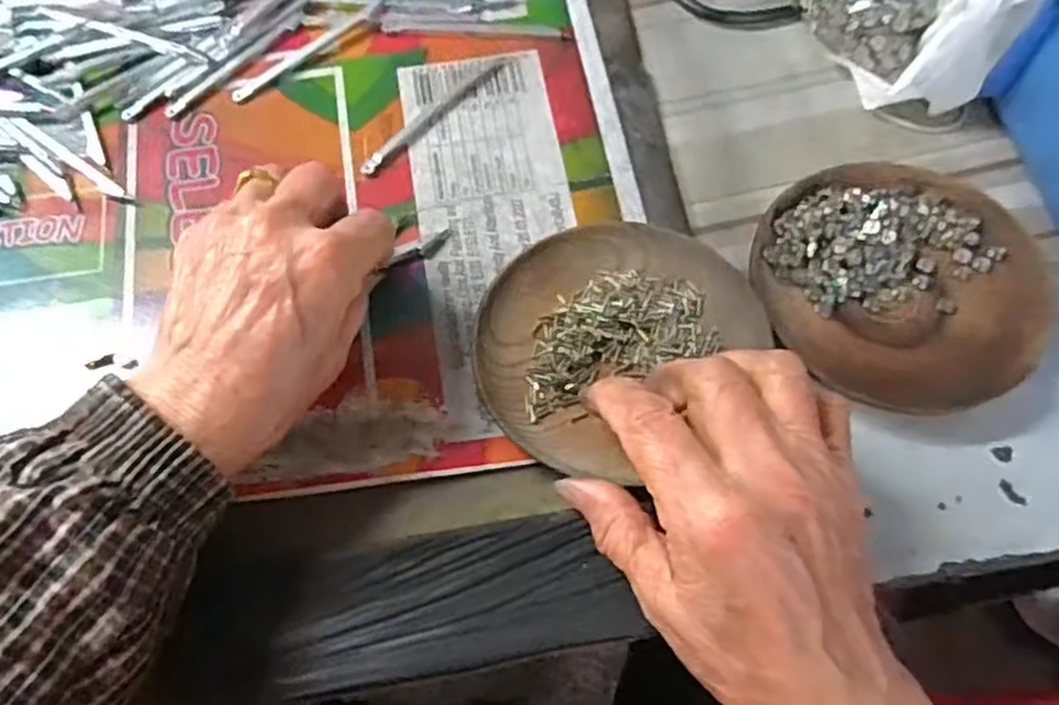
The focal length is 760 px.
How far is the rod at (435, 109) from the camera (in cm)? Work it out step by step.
Edge pixels: (362, 172), (505, 56)
True size ≈ 9.0 cm
Apparent size = √((505 − 362)² + (172 − 56)²) = 184 px
Distance = focal length × true size ÷ apparent size = 760 × 9.0 ÷ 184 = 37.2 cm
